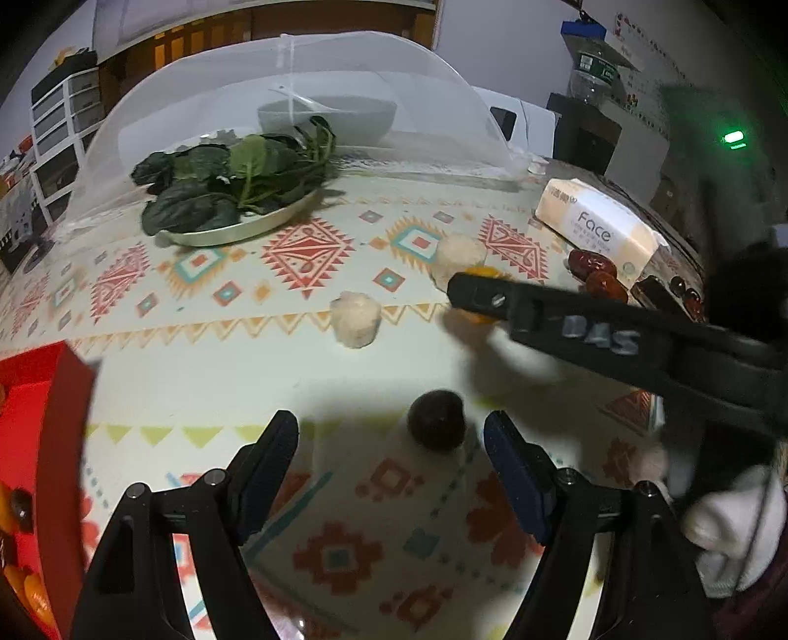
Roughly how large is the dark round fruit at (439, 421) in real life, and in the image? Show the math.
Physical span ≈ 2.6 cm
Edge pixels: (407, 430), (465, 415)
Span in the image = √((465 - 407)² + (430 - 415)²) = 60 px
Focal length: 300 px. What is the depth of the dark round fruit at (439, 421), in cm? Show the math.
Distance = focal length × physical span / span in the image = 300 × 2.6 / 60 = 13.0 cm
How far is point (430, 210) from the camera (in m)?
0.284
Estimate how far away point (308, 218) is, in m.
0.251
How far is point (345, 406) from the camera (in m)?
0.146
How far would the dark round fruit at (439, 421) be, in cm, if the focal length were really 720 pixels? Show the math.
Distance = focal length × physical span / span in the image = 720 × 2.6 / 60 = 31.2 cm
